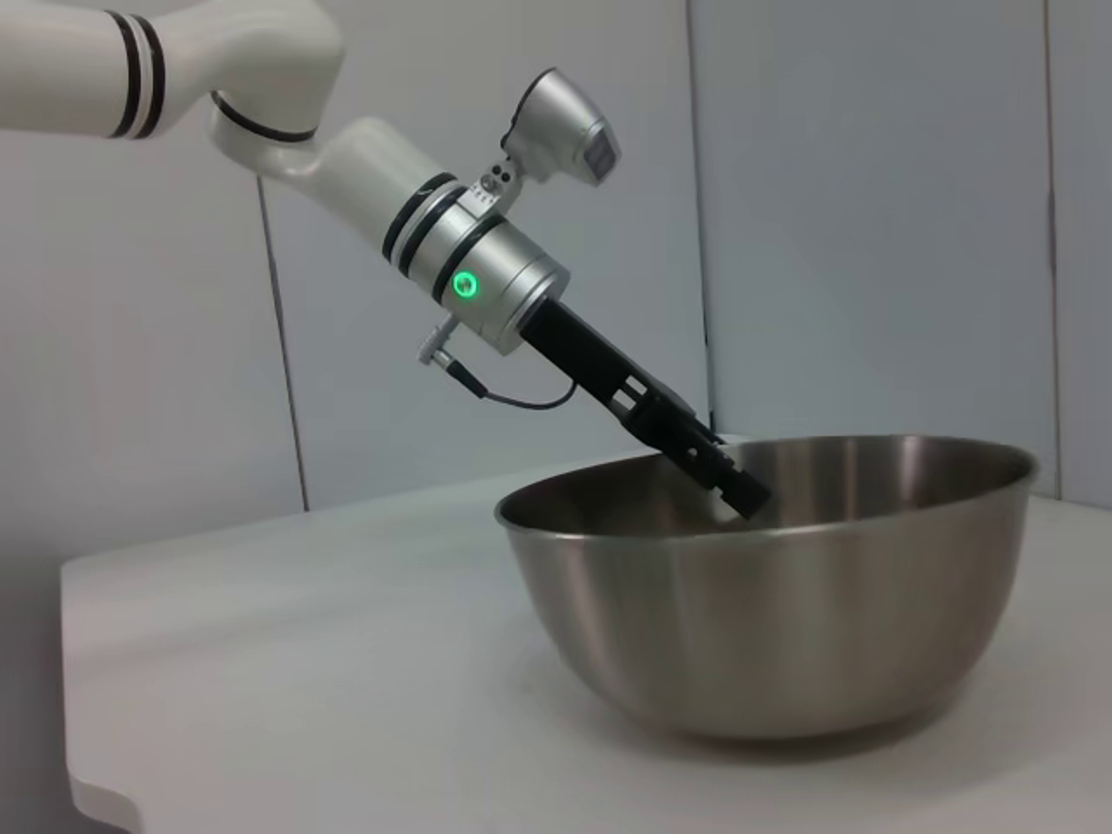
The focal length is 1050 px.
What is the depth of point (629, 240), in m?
0.952
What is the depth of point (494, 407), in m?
0.922
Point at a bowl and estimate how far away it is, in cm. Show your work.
Position in the image: (782, 608)
Opposite edges: (534, 604), (1013, 574)
Span in the image = sqrt((1013 - 534)^2 + (604 - 574)^2) = 480 px
Real span ≈ 17.8 cm
Depth = focal length * real span / span in the image = 1050 * 17.8 / 480 = 38.9 cm
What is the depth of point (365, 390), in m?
0.871
